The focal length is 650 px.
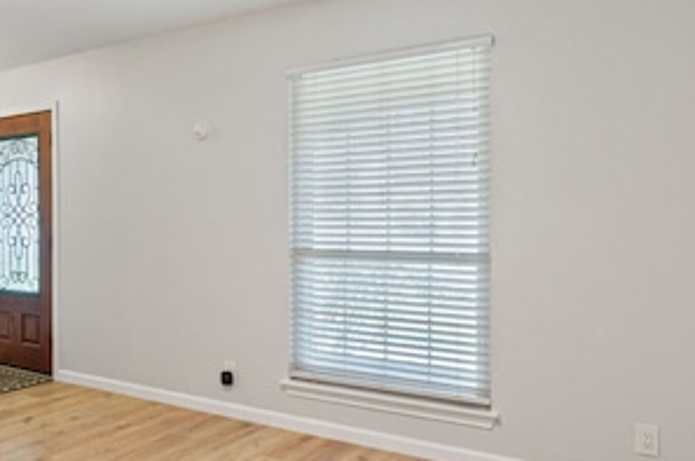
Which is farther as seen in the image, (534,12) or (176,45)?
(176,45)

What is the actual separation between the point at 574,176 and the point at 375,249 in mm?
1048

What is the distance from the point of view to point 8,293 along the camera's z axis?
17.0 ft

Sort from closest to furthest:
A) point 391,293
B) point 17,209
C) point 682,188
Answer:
point 682,188 < point 391,293 < point 17,209

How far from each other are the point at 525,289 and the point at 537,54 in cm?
113

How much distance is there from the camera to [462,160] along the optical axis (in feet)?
11.6

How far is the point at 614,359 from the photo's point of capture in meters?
3.29

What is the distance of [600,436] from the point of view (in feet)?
10.9

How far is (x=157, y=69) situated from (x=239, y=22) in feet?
2.38

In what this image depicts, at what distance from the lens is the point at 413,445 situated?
3.67 m

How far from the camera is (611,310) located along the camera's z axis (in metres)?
3.30

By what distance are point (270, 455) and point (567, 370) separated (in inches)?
60.9

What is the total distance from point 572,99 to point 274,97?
1635 mm

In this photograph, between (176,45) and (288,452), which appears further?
(176,45)

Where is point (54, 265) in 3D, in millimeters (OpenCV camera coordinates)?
(-2351, 286, 4865)

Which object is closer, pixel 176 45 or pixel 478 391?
pixel 478 391

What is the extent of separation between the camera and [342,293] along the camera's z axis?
3881mm

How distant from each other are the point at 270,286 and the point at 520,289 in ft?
4.77

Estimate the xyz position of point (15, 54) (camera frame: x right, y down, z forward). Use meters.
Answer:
(-2.60, -1.38, 4.66)

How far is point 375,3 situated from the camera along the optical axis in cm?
372

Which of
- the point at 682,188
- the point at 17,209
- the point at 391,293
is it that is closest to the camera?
the point at 682,188

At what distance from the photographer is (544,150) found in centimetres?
339

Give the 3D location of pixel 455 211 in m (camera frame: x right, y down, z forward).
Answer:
(0.52, -0.10, 3.57)
